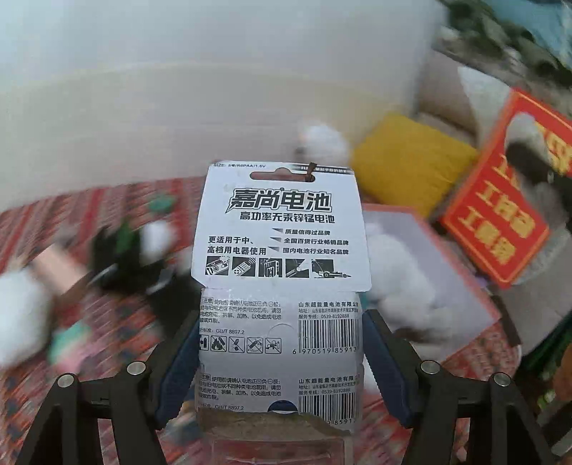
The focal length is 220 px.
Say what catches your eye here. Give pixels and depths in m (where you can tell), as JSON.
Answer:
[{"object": "container", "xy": [450, 268]}, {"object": "battery pack", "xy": [281, 236], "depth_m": 0.109}, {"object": "yellow cushion", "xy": [411, 165]}]

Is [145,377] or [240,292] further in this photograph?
[240,292]

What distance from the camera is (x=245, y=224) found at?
11.0cm

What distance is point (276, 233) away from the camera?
109 millimetres

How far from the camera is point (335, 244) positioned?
0.109 metres

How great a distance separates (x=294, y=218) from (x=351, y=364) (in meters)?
0.077

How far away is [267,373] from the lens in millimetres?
85

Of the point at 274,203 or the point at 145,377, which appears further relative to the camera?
the point at 274,203

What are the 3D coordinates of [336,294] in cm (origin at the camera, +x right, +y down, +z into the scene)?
(2.5, 2.3, 10.0)

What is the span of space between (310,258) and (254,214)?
3.5cm

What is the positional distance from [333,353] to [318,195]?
0.265 feet

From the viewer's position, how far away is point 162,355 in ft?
0.227

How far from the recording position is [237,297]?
3.83 inches

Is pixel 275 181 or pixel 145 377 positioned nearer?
pixel 145 377

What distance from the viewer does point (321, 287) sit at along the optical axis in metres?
0.101

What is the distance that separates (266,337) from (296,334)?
0.044 ft

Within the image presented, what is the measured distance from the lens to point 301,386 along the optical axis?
8.4cm

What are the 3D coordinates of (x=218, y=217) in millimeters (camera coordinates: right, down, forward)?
(-32, -13, 111)
